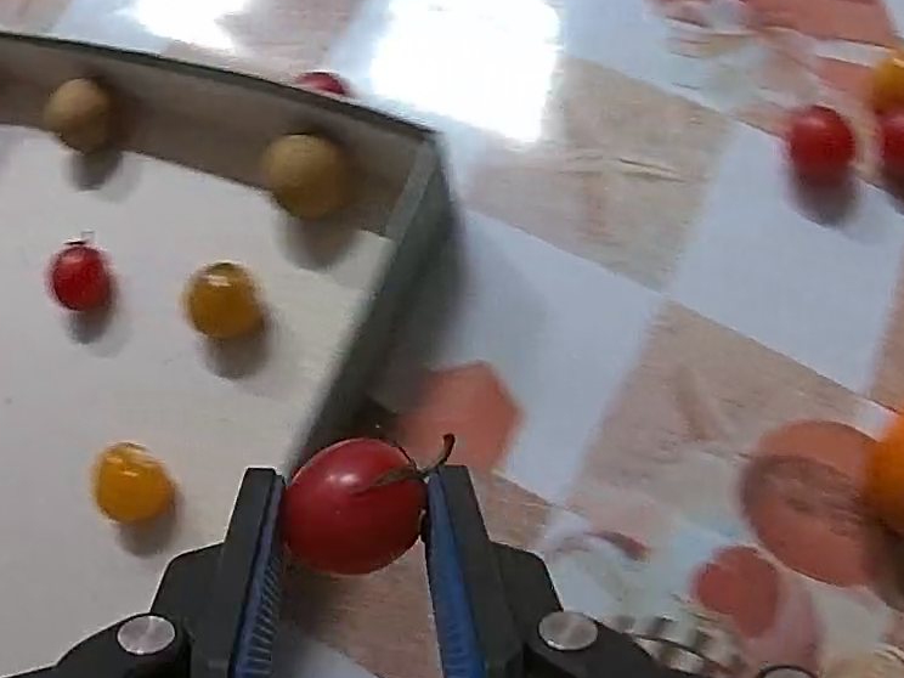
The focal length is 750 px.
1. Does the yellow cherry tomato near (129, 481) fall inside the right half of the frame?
no
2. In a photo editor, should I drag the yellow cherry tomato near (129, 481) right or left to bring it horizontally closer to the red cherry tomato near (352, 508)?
right
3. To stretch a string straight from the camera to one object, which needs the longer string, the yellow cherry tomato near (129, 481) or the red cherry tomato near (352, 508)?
the yellow cherry tomato
